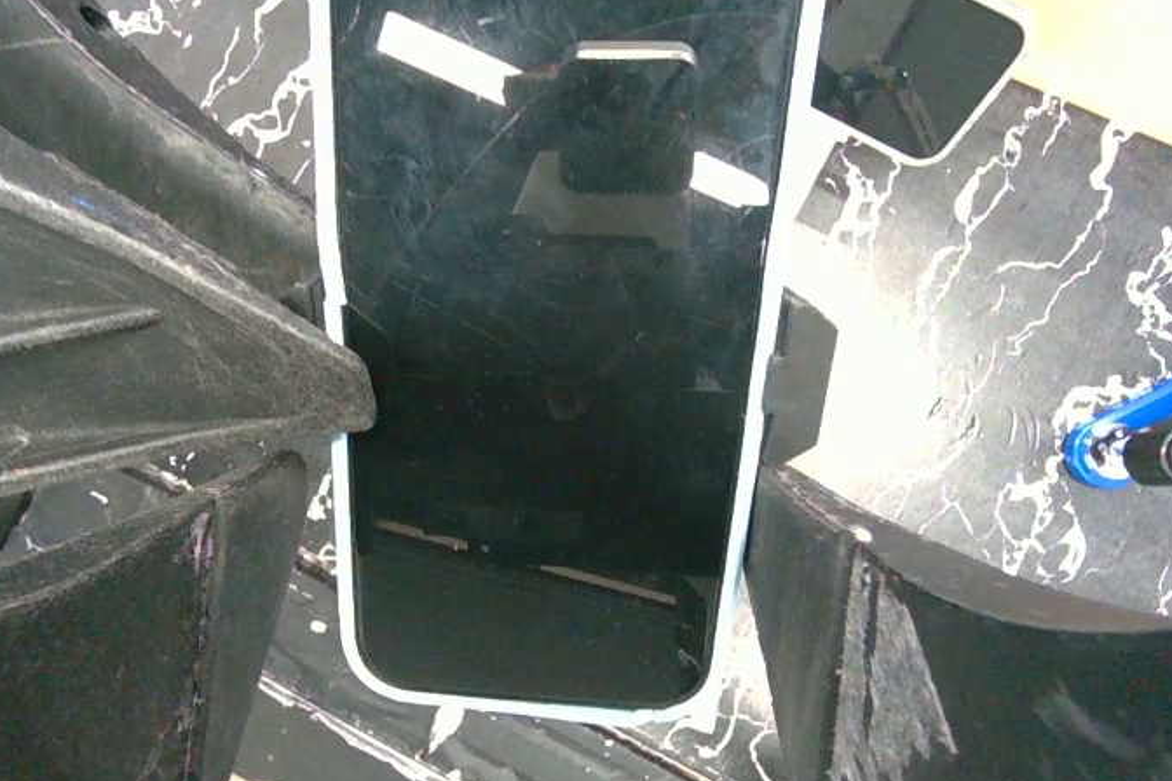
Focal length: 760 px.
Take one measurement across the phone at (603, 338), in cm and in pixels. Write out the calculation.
True span ≈ 7.1 cm
Edge pixels: (333, 338), (773, 338)
Apparent span = 773 - 333 = 440 px
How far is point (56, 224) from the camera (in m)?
0.106
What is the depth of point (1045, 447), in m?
0.399
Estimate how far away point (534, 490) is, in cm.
13.2
